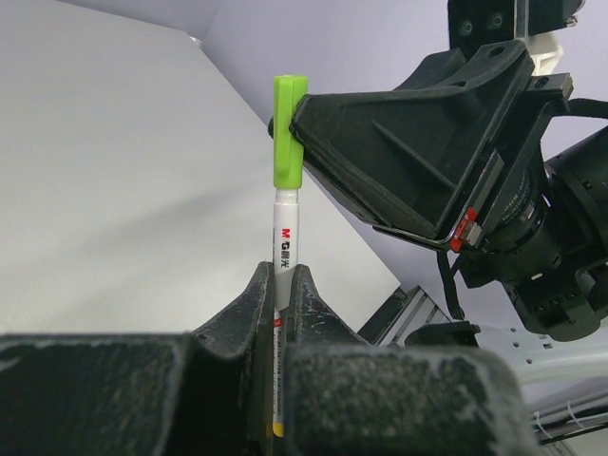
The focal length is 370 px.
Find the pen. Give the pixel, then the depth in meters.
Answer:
[286,232], 0.136 meters

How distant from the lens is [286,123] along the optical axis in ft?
0.442

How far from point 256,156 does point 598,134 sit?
51.7 cm

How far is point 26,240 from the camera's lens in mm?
330

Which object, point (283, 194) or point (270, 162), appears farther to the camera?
point (270, 162)

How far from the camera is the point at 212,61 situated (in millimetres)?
835

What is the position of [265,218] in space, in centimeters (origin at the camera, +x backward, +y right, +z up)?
(-56.3, -5.7, 1.9)

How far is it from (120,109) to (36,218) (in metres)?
0.229

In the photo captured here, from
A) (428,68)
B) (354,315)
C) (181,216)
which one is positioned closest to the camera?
(428,68)

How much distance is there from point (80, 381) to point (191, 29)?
92.5 centimetres

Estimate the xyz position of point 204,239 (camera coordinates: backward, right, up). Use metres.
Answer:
(-0.461, -0.122, -0.012)

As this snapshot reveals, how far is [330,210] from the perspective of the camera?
697mm

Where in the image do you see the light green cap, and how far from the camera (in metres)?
[286, 134], 0.136 metres

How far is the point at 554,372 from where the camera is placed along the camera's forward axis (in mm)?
359

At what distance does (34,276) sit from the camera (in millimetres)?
316

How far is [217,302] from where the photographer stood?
1.357ft

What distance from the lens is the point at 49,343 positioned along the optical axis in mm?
35

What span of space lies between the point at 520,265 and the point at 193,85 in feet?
2.067

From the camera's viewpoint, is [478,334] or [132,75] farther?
[132,75]
